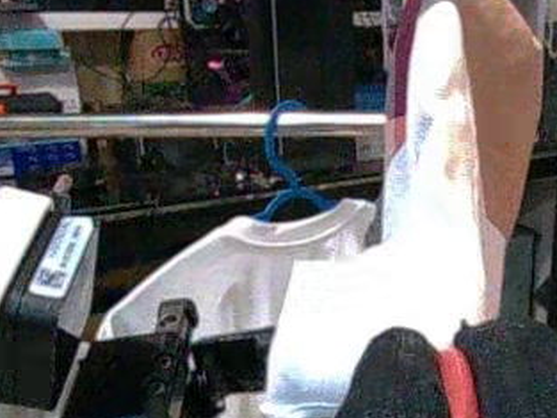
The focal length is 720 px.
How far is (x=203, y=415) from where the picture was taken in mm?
245

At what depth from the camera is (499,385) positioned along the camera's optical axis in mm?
74

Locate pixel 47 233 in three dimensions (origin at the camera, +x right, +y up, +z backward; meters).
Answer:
(-0.059, -0.007, -0.196)

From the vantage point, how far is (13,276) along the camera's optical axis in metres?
0.183

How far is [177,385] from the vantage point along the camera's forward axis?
0.745 ft

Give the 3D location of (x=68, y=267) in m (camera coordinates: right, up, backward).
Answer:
(-0.053, -0.015, -0.192)

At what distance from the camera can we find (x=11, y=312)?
179 millimetres

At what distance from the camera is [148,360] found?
0.234 metres

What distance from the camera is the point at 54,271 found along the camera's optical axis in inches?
7.46

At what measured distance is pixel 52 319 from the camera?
7.08 inches

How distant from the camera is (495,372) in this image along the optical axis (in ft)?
0.251
